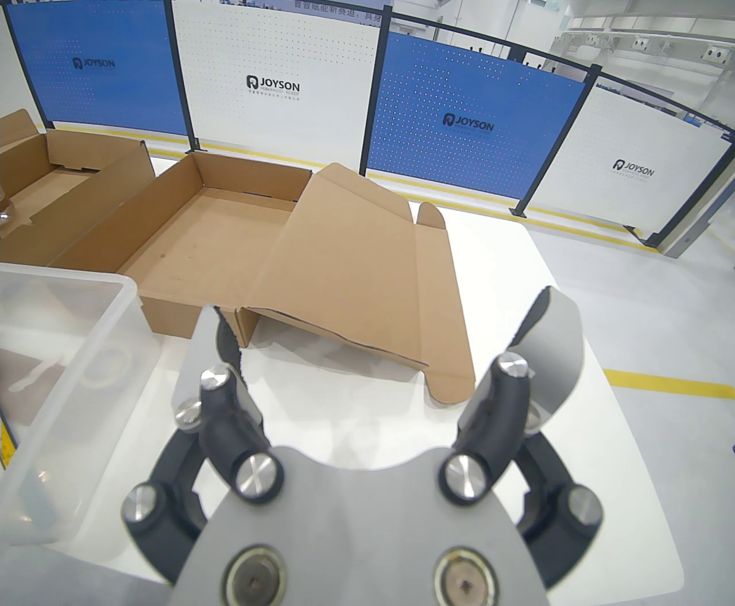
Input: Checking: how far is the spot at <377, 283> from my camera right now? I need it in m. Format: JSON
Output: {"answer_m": 0.348}
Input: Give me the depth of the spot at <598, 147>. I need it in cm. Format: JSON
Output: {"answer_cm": 203.0}
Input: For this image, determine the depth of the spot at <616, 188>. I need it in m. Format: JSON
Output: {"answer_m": 2.226}
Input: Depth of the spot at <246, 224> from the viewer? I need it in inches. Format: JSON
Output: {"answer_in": 17.6}
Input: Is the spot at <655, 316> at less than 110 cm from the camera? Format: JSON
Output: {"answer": false}
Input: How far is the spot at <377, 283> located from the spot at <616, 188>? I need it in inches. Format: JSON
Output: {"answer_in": 116.6}
